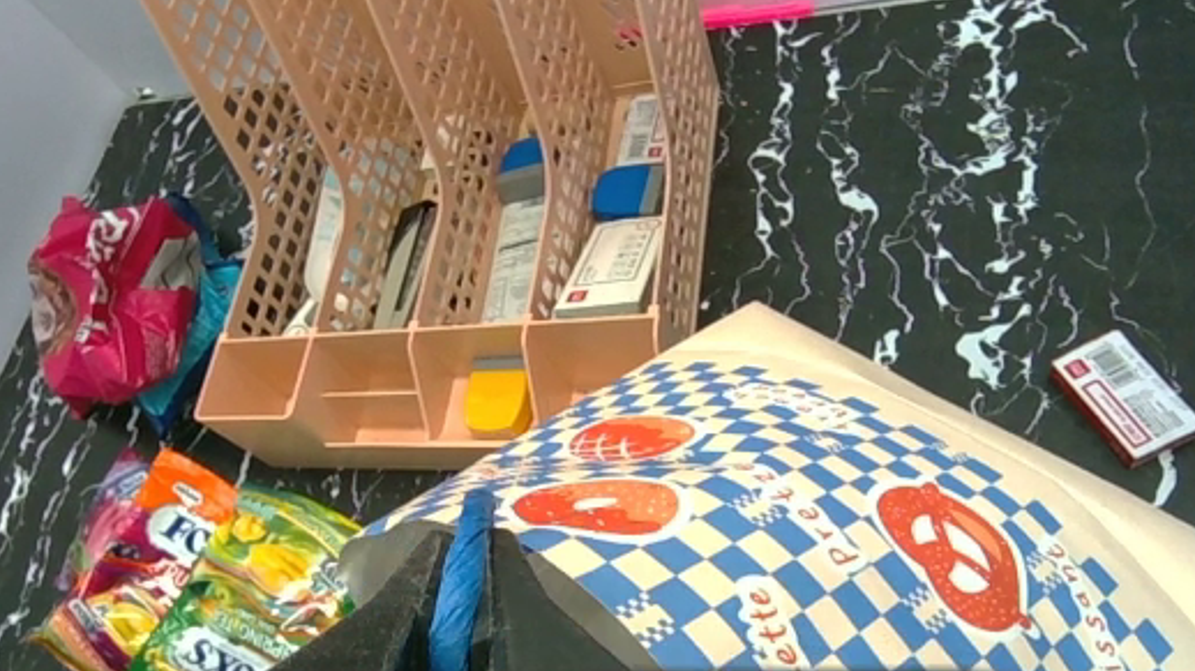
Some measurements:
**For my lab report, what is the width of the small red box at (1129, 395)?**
4.1 centimeters.

